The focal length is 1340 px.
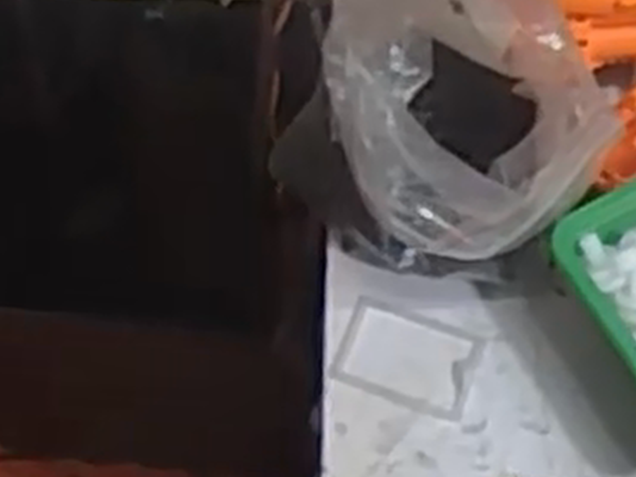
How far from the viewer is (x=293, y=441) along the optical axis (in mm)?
993

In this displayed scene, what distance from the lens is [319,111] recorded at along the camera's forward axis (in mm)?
443

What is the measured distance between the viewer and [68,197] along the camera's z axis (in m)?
1.093

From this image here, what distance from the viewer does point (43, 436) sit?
1015 millimetres

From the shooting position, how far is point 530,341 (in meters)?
0.447

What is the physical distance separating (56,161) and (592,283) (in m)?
0.722

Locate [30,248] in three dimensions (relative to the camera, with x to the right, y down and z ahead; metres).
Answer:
(-0.237, 0.008, 1.134)

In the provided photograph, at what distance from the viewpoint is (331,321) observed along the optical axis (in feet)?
1.479

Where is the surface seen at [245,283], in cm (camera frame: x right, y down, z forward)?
(-5.9, 3.6, 111.1)

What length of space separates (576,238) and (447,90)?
0.232 feet

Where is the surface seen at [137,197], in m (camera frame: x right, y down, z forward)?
(-0.142, -0.033, 1.075)

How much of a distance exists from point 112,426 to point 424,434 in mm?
598

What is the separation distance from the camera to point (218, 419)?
3.150ft

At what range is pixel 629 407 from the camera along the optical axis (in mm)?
434

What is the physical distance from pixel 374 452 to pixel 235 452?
0.594 m

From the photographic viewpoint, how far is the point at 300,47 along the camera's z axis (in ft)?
1.884

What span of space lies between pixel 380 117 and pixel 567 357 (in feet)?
0.342
